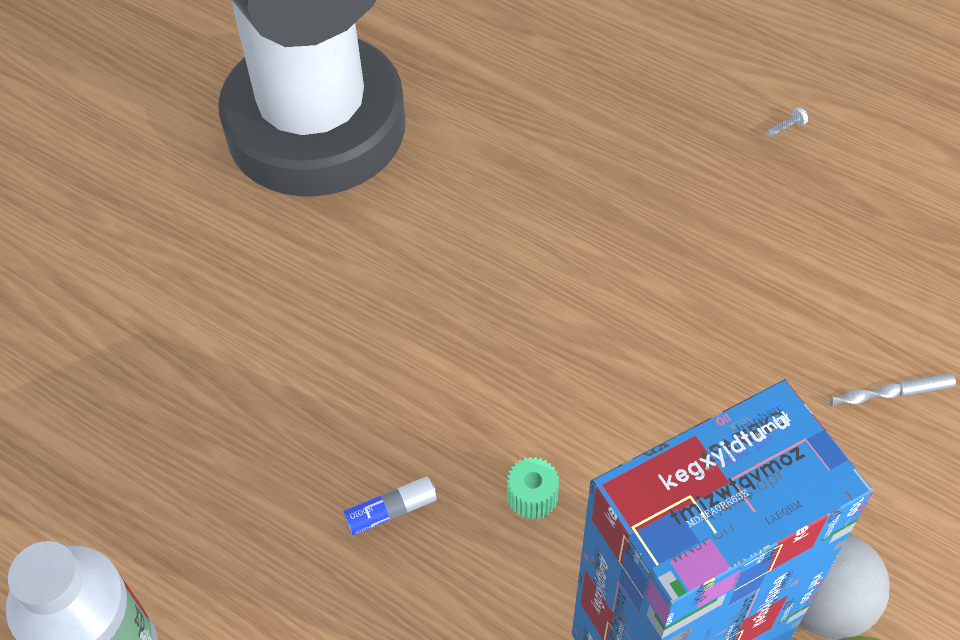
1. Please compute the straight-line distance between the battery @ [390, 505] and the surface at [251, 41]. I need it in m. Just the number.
0.284
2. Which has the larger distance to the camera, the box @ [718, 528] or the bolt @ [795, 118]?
bolt
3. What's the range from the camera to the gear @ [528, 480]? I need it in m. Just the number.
0.705
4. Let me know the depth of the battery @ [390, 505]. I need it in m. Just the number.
0.695
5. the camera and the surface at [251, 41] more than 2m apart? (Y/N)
N
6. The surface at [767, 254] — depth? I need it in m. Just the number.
0.796
